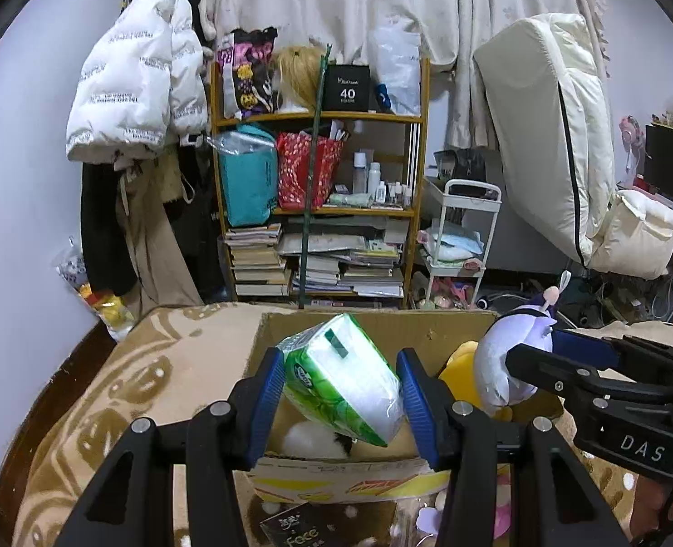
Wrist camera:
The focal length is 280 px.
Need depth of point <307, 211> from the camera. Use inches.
32.8

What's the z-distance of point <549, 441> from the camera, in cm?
5.1

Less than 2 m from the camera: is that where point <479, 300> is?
Yes

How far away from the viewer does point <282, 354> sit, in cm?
11.0

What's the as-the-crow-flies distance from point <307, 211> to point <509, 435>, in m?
0.820

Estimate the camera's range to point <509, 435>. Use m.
0.062

